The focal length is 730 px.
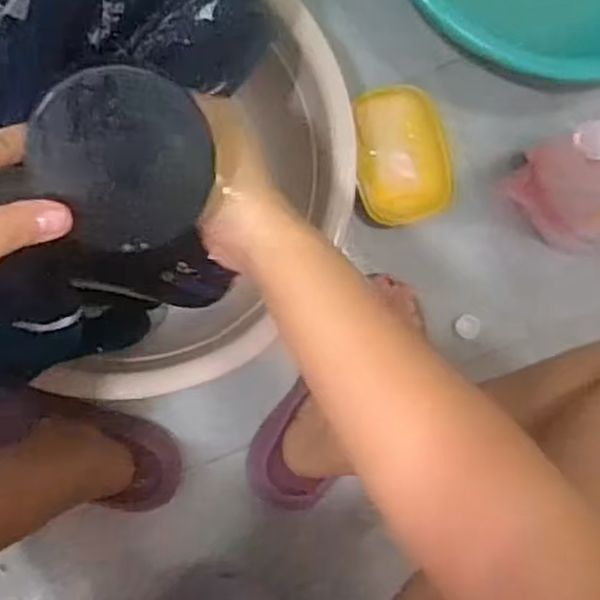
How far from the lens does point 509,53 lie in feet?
2.38

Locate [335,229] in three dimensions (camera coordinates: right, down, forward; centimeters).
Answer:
(3.1, -6.0, 64.1)

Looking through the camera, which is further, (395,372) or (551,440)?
(551,440)

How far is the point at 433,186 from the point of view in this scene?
2.476 feet

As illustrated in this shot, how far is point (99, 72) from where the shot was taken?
12.81 inches

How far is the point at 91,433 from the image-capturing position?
0.67 meters

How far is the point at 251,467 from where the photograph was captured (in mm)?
736

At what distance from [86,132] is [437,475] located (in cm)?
22.2

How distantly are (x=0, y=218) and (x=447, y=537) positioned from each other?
247 mm

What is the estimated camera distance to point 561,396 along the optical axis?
0.45 m

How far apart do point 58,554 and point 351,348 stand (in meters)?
0.54

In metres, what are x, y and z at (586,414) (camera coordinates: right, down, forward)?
(0.168, 0.068, 0.432)

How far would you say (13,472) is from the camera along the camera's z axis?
1.867 feet

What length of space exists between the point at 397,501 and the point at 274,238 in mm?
146

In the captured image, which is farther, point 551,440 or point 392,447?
point 551,440

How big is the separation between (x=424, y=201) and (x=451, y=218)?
3.4 cm

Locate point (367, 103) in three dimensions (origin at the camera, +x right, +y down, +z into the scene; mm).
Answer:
(67, -194, 741)

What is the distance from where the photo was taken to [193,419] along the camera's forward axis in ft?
2.53

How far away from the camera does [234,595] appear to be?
0.63m

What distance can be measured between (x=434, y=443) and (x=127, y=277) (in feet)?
1.21
